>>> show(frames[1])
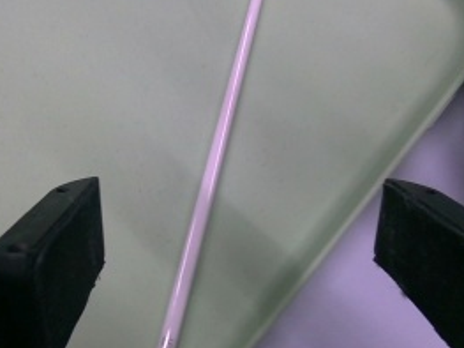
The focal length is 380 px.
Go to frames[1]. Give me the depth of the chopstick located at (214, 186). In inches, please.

6.4

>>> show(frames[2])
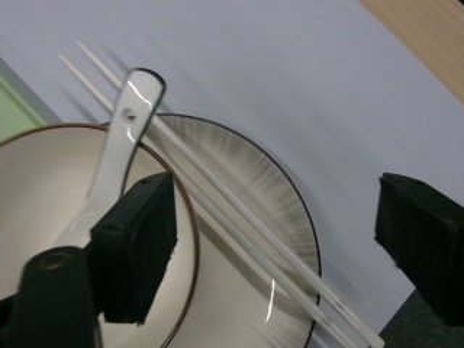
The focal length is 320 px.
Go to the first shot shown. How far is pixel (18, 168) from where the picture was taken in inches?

6.5

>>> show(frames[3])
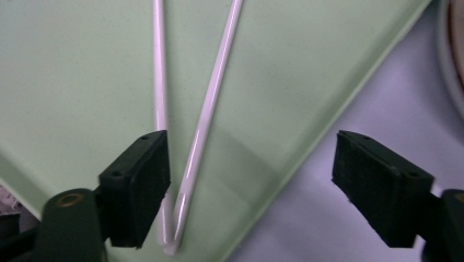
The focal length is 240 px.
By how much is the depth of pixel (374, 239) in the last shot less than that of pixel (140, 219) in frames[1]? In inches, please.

1.3

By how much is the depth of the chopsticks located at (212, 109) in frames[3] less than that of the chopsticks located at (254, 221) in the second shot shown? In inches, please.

2.5

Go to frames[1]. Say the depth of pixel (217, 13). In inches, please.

7.0

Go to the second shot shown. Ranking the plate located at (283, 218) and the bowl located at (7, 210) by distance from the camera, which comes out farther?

plate

